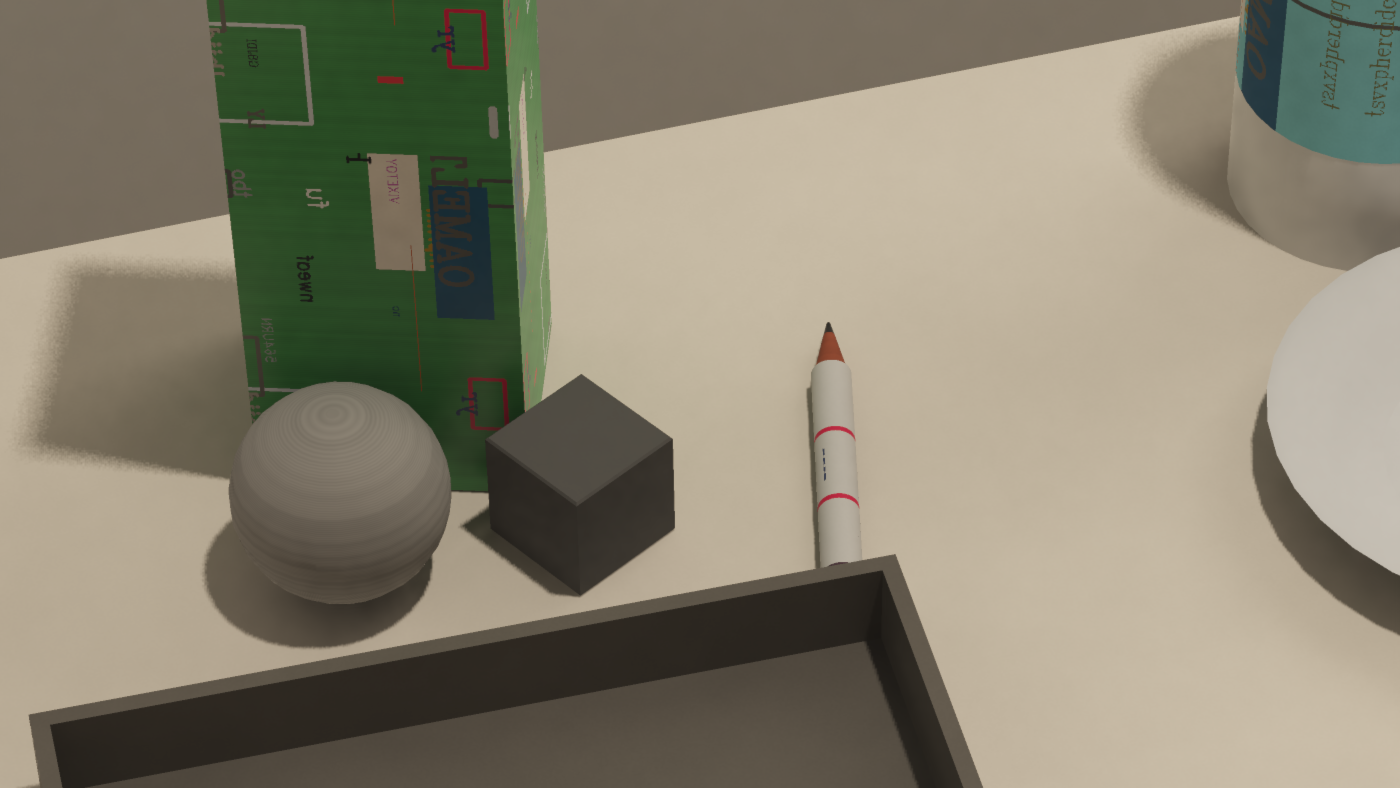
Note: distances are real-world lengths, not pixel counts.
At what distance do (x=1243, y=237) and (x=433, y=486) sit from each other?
0.846 ft

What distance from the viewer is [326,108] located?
120.3 centimetres

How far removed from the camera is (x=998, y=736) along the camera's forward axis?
4.038 feet

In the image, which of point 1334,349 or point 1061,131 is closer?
point 1334,349

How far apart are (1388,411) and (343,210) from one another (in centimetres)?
28.7

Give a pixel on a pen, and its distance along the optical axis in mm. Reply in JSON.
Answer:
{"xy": [835, 456], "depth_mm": 1287}

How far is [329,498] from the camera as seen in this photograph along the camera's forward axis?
122.7 cm

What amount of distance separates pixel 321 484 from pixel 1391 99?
30.7cm

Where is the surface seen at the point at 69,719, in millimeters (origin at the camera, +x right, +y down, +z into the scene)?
(-154, 80, 1201)

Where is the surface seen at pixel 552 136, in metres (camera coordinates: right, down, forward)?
(-0.052, -0.090, 1.716)

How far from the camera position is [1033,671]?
1246 millimetres

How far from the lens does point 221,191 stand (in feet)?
5.548

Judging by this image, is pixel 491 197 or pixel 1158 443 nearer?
pixel 491 197

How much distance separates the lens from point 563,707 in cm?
123.5

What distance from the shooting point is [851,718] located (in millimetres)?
1232

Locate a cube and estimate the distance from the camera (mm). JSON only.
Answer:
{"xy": [580, 484], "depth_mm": 1248}

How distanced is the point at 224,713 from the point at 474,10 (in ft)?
0.608

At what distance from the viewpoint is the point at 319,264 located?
48.83 inches
